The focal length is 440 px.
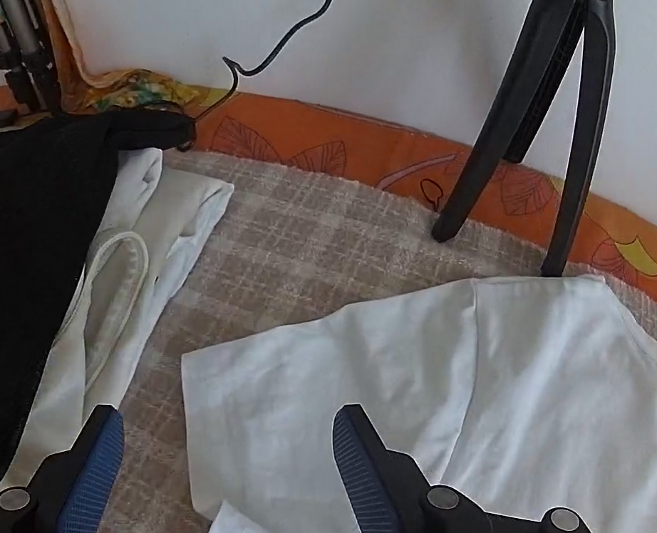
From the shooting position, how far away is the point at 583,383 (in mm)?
190

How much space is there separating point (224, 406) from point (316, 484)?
2.05 inches

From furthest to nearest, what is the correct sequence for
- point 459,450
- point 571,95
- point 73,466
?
point 571,95 → point 459,450 → point 73,466

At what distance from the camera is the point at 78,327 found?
124 millimetres

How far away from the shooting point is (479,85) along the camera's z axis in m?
0.27

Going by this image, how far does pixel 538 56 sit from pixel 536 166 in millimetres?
141

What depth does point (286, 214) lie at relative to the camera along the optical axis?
0.25 m

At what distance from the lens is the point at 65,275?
0.379 ft

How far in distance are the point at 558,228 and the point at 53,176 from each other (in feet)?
0.76

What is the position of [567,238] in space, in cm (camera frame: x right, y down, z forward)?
(12.7, -1.7, 20.6)

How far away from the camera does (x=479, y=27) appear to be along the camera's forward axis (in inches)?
9.12

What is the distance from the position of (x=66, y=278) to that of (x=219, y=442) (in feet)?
0.31

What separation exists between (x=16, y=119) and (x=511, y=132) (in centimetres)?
42.6

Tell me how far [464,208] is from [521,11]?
0.13 m

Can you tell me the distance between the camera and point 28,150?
0.15 meters

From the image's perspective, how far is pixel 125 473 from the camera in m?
0.16

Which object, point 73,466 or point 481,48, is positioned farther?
point 481,48

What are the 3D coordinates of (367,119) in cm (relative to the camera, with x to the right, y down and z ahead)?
(3.2, -10.8, 31.3)

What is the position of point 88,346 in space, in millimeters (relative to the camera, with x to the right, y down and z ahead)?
(-86, 29, 140)

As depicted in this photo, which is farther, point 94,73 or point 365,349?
point 94,73

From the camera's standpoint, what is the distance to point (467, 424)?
177 mm

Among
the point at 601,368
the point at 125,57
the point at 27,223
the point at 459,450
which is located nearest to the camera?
the point at 27,223

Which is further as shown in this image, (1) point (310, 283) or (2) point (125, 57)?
(2) point (125, 57)
